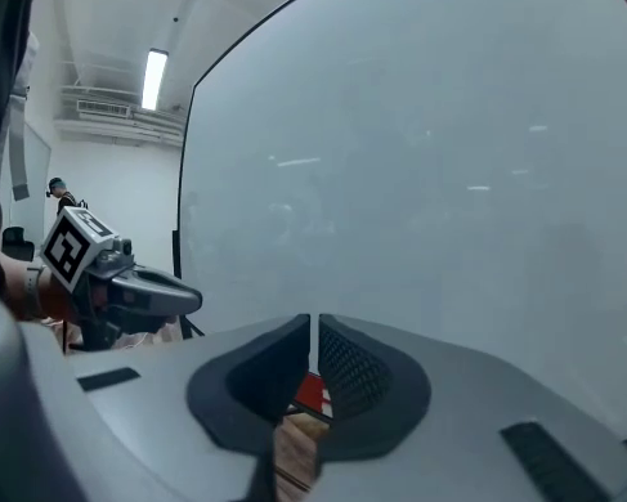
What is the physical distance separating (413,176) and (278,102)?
277 mm

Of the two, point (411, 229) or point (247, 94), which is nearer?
point (411, 229)

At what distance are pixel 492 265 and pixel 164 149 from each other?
439.4cm

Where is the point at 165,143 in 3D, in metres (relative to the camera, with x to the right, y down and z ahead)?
(-2.669, -1.820, 2.636)

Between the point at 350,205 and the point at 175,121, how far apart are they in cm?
393.5

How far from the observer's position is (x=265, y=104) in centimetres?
30.7

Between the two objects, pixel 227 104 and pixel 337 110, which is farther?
pixel 227 104

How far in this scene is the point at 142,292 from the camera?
17.0 centimetres

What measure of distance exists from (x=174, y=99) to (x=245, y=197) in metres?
3.466

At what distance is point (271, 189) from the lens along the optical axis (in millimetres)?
316

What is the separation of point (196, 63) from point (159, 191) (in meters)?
2.243

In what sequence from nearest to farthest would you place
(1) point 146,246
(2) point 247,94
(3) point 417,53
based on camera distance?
1. (3) point 417,53
2. (2) point 247,94
3. (1) point 146,246

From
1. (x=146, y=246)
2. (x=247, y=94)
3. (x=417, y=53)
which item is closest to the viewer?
(x=417, y=53)

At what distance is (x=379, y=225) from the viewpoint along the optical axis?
0.219 m

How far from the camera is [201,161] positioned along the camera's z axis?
47.7cm

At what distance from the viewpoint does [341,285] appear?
25.7cm

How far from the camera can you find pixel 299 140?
271mm

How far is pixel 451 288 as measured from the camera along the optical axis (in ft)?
0.593

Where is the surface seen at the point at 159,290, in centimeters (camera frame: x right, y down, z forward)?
(-17.0, 4.8, 18.4)

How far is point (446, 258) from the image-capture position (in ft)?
0.594

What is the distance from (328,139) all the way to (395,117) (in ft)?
0.312

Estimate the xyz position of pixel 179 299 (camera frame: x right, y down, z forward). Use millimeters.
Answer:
(-153, 59, 199)

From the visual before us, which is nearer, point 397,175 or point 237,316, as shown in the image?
point 397,175
